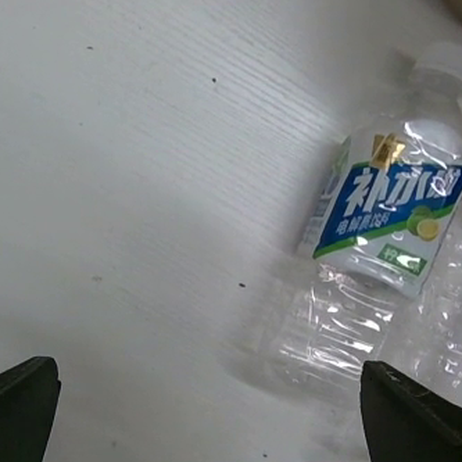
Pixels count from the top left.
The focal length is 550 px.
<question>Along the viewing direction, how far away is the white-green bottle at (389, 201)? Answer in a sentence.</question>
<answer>That's 26.7 cm.</answer>
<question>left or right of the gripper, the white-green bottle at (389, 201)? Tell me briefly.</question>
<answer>Right, no doubt.</answer>
